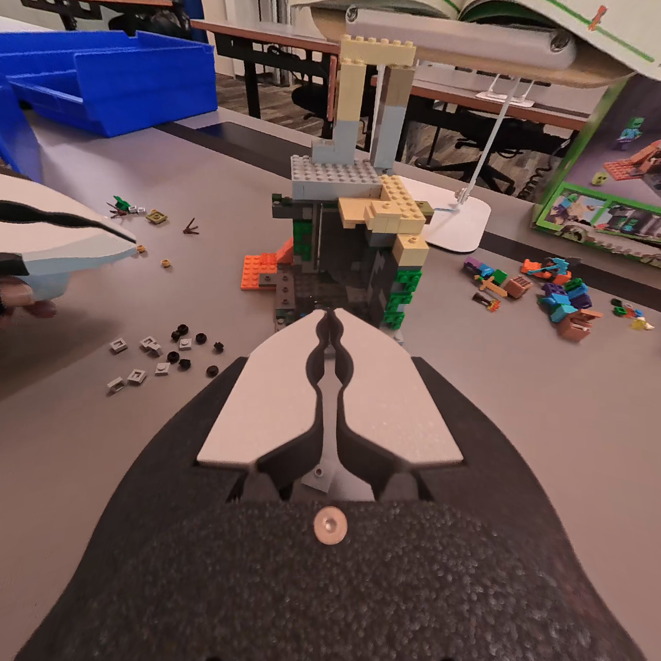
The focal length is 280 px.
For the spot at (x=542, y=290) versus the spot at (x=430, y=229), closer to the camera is the spot at (x=542, y=290).
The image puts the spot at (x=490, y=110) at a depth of 45.9 in.
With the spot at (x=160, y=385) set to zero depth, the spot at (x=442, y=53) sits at 3.0 in.
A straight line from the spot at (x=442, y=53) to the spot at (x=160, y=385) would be 15.0 in long.
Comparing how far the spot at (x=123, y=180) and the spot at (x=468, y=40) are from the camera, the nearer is the spot at (x=468, y=40).
